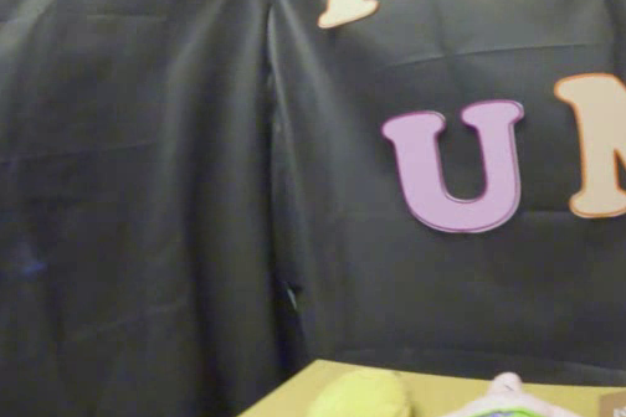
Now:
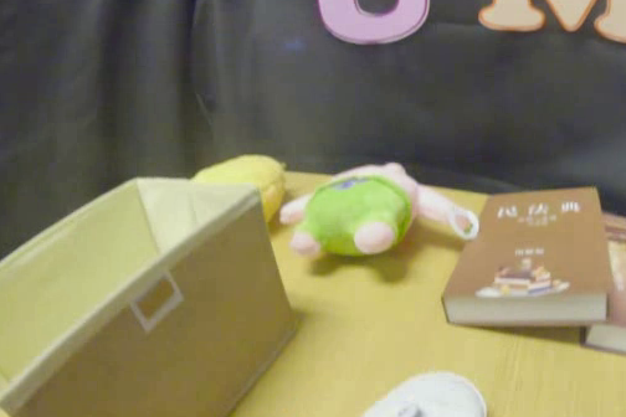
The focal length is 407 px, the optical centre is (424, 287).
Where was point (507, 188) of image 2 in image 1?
[606, 375]
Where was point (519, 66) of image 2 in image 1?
[607, 249]
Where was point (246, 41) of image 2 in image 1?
[331, 222]
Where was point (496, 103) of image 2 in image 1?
[589, 290]
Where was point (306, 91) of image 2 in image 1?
[399, 279]
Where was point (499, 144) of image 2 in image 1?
[594, 329]
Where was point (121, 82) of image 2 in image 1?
[203, 256]
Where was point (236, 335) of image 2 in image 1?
out of view
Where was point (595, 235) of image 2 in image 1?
out of view
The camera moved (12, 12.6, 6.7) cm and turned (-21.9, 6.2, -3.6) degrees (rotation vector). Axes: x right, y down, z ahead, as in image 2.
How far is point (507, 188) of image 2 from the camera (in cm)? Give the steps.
Same point in image 1: (606, 375)
Lens distortion: too large to triangulate
Estimated depth ~ 77.7 cm
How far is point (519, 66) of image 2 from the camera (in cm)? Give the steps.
Same point in image 1: (607, 249)
Lens distortion: too large to triangulate
Estimated depth ~ 61.9 cm
